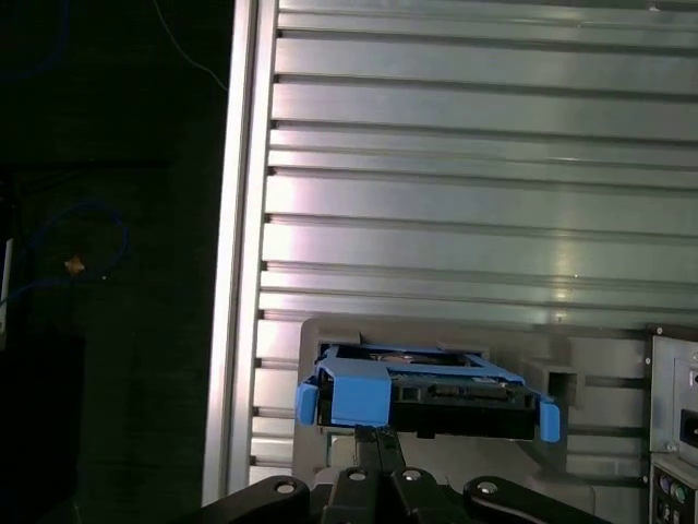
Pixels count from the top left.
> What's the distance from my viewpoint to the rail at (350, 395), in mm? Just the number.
195
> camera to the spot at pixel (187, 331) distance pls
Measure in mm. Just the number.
1151
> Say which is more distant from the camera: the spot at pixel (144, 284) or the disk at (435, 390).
spot at pixel (144, 284)
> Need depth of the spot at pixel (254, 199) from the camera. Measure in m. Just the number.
0.358
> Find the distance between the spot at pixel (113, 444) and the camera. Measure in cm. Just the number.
114.1
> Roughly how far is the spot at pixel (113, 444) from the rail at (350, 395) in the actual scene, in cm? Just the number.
121.1
